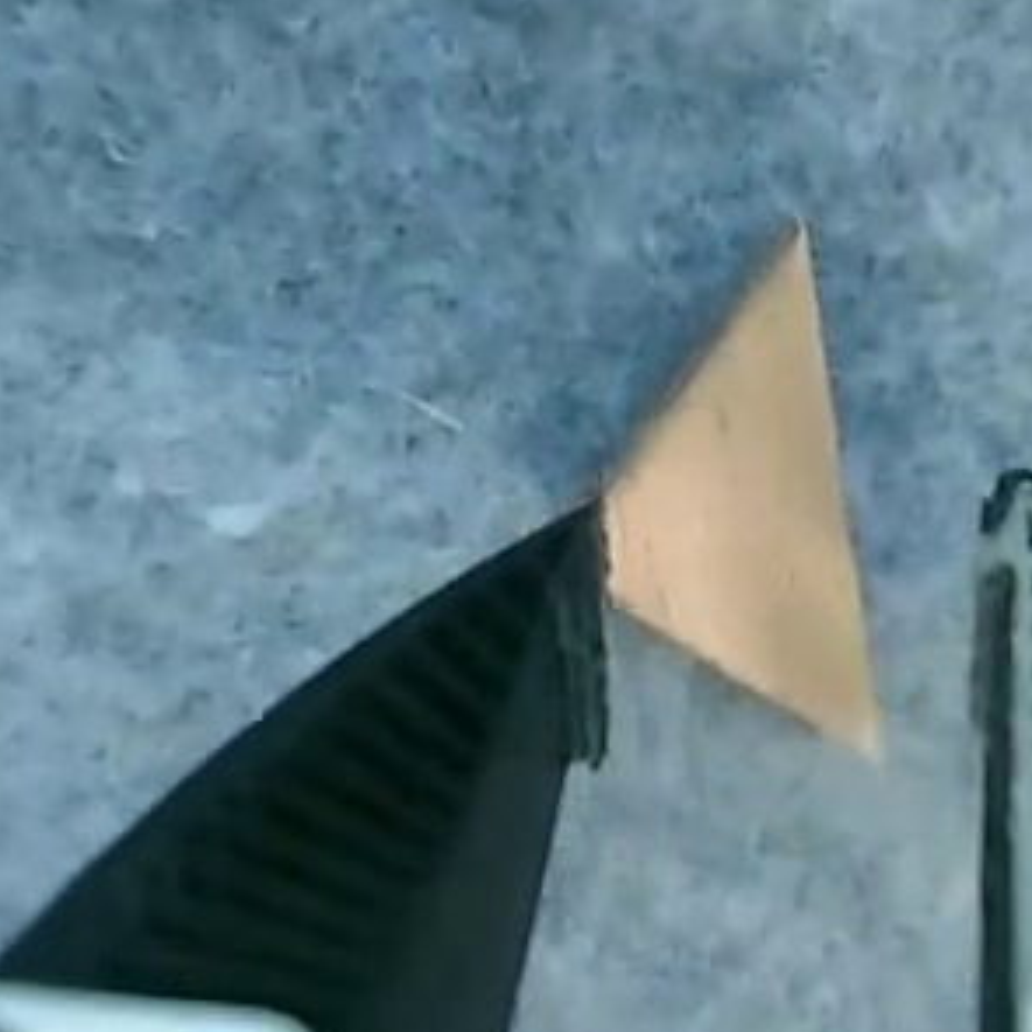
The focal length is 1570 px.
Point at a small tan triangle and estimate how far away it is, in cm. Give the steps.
Pixel: (729, 512)
Edge pixels: (608, 526), (840, 490)
Span in pixels = √((840 - 608)² + (526 - 490)²) = 235 px
Real span ≈ 2.0 cm
Distance from the camera = focal length · real span / span in pixels = 1570 · 2.0 / 235 = 13.4 cm
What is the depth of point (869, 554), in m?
0.139
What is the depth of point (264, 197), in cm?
13.1
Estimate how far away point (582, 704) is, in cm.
12.3
